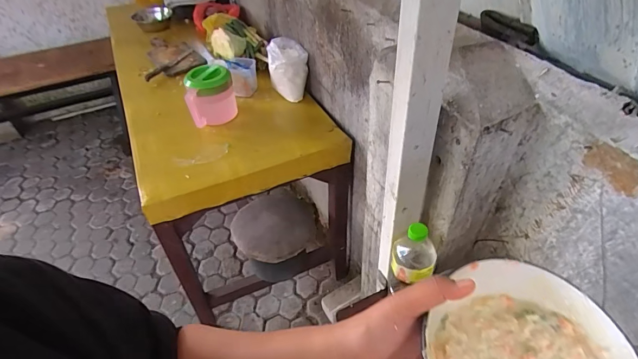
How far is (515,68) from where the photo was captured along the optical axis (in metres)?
0.577

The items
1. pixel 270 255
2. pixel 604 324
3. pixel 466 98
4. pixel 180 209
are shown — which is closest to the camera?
pixel 604 324

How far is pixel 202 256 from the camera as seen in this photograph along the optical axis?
70.47 inches

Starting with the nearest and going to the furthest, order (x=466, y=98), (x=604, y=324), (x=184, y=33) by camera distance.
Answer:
(x=604, y=324)
(x=466, y=98)
(x=184, y=33)

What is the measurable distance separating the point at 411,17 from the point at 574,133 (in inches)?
11.12

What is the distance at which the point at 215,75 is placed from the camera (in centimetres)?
111.6

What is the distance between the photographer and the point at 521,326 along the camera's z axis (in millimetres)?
316

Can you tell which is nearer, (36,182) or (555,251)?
(555,251)

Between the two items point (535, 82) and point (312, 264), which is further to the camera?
point (312, 264)

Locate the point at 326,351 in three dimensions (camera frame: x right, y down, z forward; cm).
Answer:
(0.6, 13.9, 30.1)

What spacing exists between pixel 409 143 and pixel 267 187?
1.990ft

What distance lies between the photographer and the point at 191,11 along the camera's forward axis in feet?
5.812

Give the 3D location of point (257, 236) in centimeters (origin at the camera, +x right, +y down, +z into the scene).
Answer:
(-20.6, 19.2, 125.3)

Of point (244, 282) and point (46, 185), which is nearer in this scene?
point (244, 282)

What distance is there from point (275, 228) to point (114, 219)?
4.063 ft

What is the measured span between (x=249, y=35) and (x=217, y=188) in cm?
75.7

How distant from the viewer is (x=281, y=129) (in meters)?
1.281

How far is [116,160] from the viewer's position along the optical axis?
2337mm

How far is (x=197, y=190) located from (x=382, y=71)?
1.922ft

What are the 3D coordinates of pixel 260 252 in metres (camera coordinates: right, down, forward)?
(-0.192, 0.243, 1.236)

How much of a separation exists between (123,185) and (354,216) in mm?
1510

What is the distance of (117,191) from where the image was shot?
7.133 feet

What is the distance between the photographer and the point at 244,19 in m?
1.692
